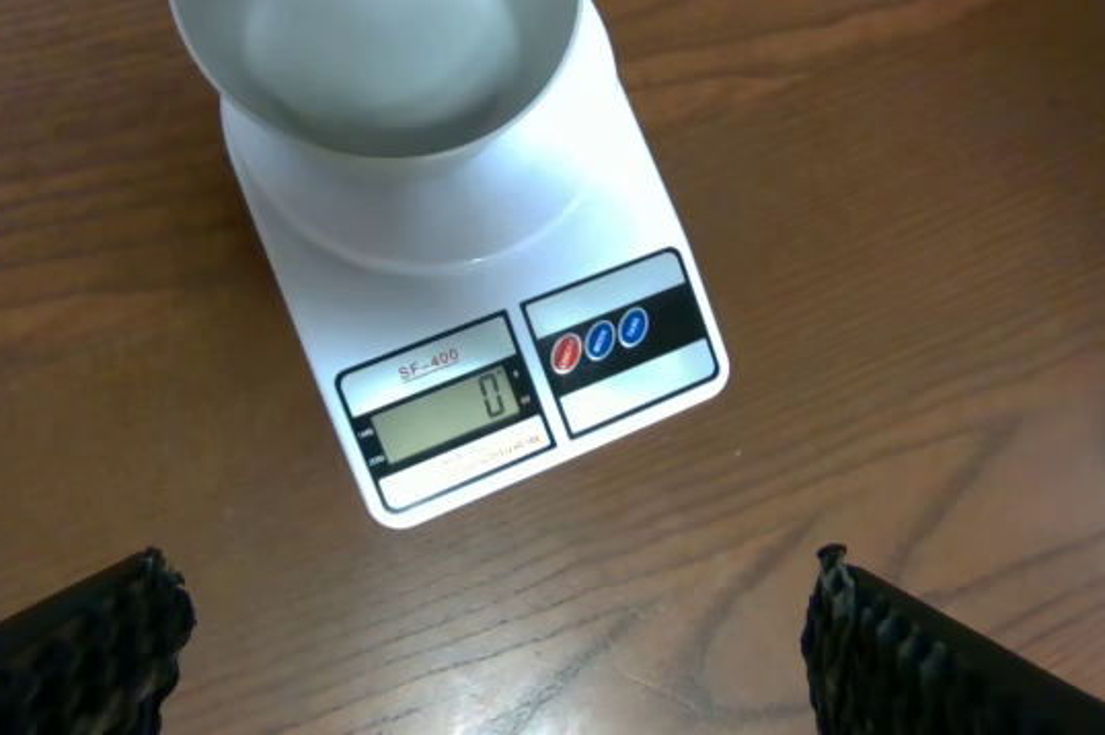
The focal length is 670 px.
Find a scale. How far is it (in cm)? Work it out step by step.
Location: (508, 333)
Edge pixels: (294, 322), (660, 181)
Size in the image = √((660 − 294)² + (322 − 181)²) = 392 px
Real size ≈ 15.0 cm
Depth = focal length × real size / size in the image = 670 × 15.0 / 392 = 25.6 cm
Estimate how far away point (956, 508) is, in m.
0.291
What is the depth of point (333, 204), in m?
0.230
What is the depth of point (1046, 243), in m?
0.314
